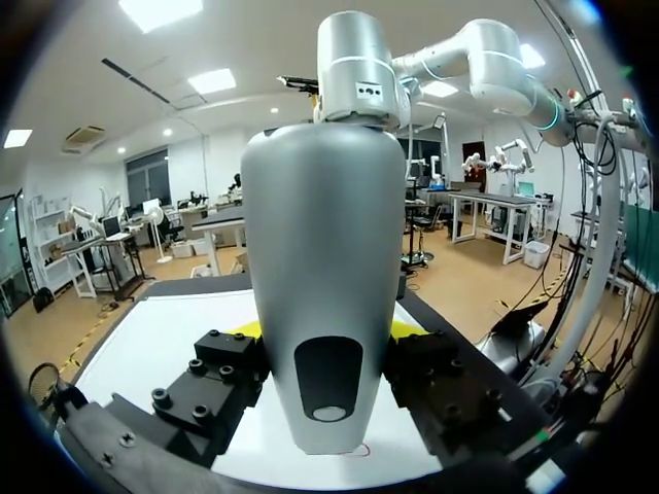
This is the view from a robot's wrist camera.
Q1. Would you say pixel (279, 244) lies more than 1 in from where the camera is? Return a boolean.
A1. true

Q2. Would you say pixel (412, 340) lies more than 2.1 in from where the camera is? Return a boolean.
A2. true

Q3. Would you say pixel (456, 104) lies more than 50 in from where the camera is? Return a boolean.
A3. true

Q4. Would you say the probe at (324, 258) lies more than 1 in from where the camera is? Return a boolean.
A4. true

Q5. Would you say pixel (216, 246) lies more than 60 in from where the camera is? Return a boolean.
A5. true

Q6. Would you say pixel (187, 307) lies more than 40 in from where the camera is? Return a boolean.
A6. false

